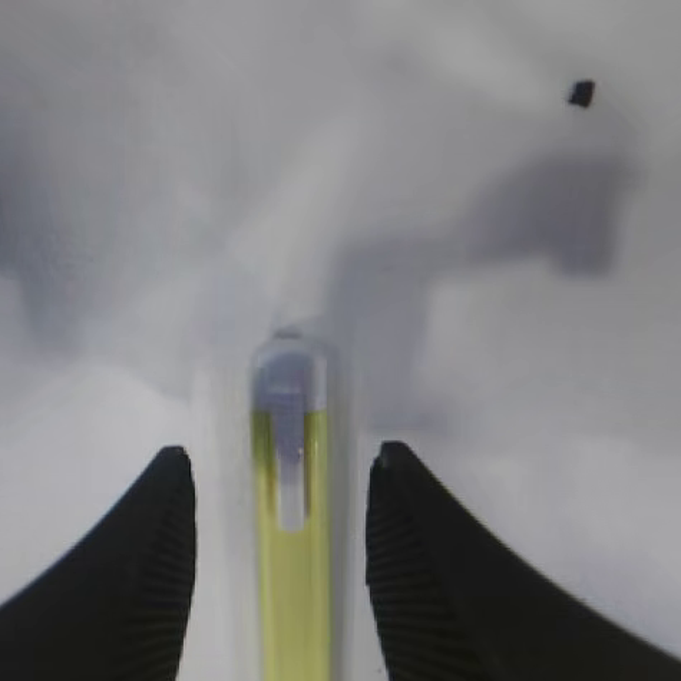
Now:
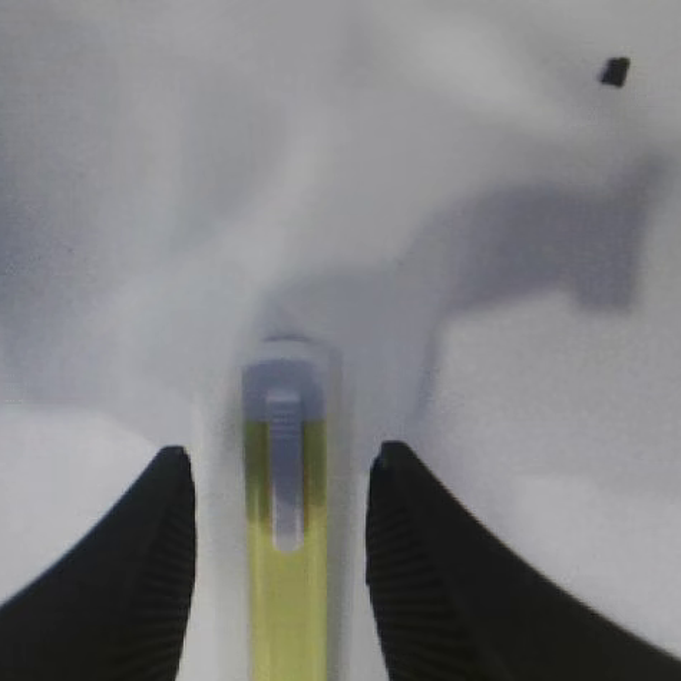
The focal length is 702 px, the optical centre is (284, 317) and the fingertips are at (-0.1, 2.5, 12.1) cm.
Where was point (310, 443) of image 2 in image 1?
[311, 433]
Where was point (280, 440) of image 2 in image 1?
[283, 428]
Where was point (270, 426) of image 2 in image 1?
[273, 415]
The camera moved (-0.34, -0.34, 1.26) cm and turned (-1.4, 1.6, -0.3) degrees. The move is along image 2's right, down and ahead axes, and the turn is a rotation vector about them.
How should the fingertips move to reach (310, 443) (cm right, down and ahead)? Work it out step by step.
In image 1: (311, 433)
Lens distortion: small
Without the rotation = (311, 433) rotated by (1.4, -1.6, 0.3) degrees = (291, 415)
Disparity in y = 415 - 443 = -28 px
Pixels from centre = 415 - 317 = 98 px
Depth = (focal length * move down - pixels from centre * move ahead) / disparity = (702 * (-0.34) - 98 * 1.26) / (-28) = (-238.68 - 123.48) / (-28) = -362.16 / (-28) = 12.9 cm
Right of the camera = (x - centre x) * depth / focal length = (310 - 284) * 12.9 / 702 = 0.5 cm
Down from the camera = (y - centre y) * depth / focal length = (443 - 317) * 12.9 / 702 = 2.3 cm
From the fingertips = (right, down, depth) - fingertips = (0.5, 2.3, 12.9) - (-0.1, 2.5, 12.1) = (0.6, -0.2, 0.8) cm
Is that point where the fingertips would close? maybe
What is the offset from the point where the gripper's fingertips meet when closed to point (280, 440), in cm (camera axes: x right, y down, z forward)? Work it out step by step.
In image 1: (283, 428)
Lens distortion: small
Without the rotation = (283, 428) rotated by (1.4, -1.6, 0.3) degrees = (263, 410)
Disparity in y = 410 - 440 = -30 px
Pixels from centre = 410 - 317 = 93 px
Depth = (focal length * move down - pixels from centre * move ahead) / disparity = (702 * (-0.34) - 93 * 1.26) / (-30) = (-238.68 - 117.18) / (-30) = -355.86 / (-30) = 11.9 cm
Right of the camera = (x - centre x) * depth / focal length = (280 - 284) * 11.9 / 702 = -0.1 cm
Down from the camera = (y - centre y) * depth / focal length = (440 - 317) * 11.9 / 702 = 2.1 cm
From the fingertips = (right, down, depth) - fingertips = (-0.1, 2.1, 11.9) - (-0.1, 2.5, 12.1) = (0.0, -0.4, -0.2) cm
Is that point where the fingertips would close? yes
